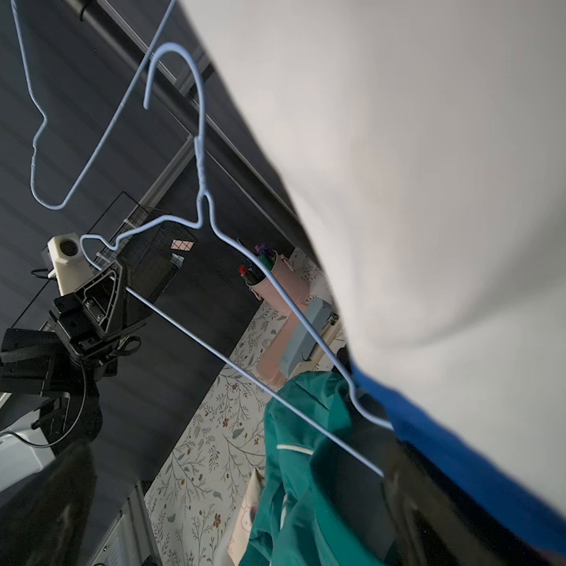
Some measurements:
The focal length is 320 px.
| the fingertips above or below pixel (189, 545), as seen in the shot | above |
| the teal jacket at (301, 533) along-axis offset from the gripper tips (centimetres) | 9.2 |
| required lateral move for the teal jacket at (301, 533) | right |
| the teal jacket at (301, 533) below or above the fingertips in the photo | below |
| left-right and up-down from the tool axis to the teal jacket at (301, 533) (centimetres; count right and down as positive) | 4.8, 22.0 |
